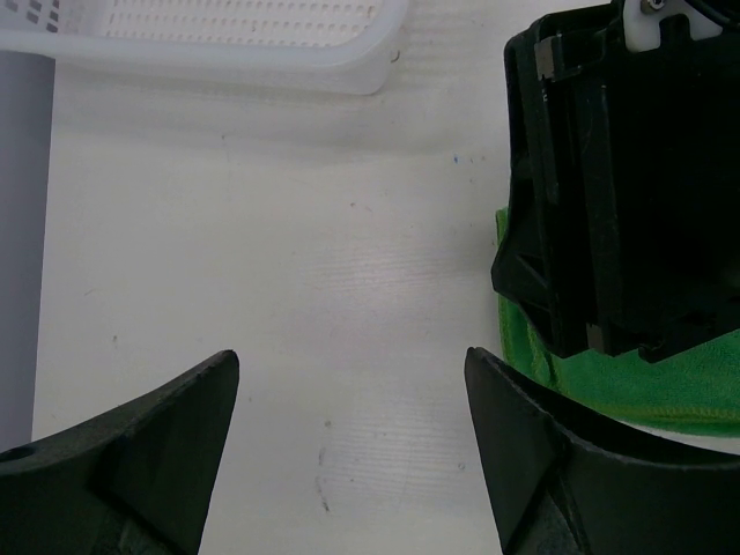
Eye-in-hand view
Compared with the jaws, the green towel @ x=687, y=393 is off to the right.
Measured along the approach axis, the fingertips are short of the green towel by 3.5 cm.
